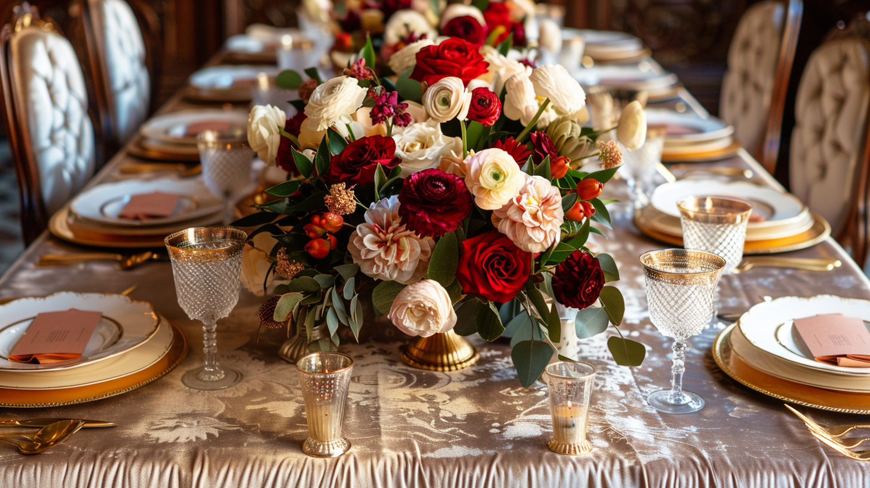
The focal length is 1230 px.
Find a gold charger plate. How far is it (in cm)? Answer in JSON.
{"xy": [754, 245], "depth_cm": 186.4}
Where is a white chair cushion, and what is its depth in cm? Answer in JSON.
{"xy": [53, 113], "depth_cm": 240.1}
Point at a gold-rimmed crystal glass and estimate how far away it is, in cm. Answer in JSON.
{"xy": [680, 312], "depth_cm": 140.2}
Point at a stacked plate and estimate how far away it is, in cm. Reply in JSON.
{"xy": [761, 229], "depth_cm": 187.6}
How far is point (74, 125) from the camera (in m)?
2.513
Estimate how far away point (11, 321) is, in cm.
156.0
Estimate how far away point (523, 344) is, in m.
1.430
